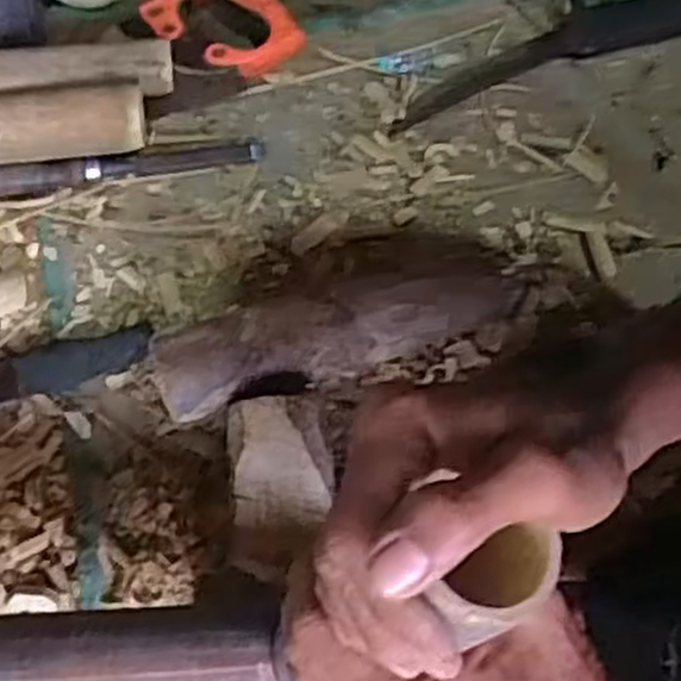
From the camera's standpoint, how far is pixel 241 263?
2.428 feet

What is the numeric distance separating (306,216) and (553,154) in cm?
20.7

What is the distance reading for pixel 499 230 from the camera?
752 millimetres

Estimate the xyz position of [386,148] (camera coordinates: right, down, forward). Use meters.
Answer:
(0.037, -0.159, 0.778)

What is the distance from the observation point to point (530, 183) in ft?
2.513

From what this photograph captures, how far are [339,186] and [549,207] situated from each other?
0.166m

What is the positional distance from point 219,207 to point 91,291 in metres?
0.122

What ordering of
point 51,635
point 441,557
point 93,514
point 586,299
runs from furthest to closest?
point 586,299, point 93,514, point 51,635, point 441,557

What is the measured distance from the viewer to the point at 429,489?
12.13 inches

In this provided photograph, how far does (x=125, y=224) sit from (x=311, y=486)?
10.83 inches

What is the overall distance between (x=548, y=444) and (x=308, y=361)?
34.7 centimetres

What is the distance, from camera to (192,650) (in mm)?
517

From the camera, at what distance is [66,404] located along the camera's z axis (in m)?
0.689

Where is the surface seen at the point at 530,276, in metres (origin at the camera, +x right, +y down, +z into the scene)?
(0.143, -0.049, 0.733)

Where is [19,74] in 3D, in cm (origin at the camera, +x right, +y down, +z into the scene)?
(-25.4, -21.0, 72.2)

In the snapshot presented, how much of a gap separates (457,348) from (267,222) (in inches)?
7.11

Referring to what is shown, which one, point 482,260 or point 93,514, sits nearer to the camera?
point 93,514

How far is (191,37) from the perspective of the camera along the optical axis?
0.807m

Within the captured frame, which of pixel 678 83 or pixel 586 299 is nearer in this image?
pixel 586 299

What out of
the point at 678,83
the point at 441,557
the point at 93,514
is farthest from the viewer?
the point at 678,83

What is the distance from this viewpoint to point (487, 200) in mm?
761

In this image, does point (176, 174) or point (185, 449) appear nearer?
point (185, 449)

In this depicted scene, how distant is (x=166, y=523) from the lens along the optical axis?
0.657 metres
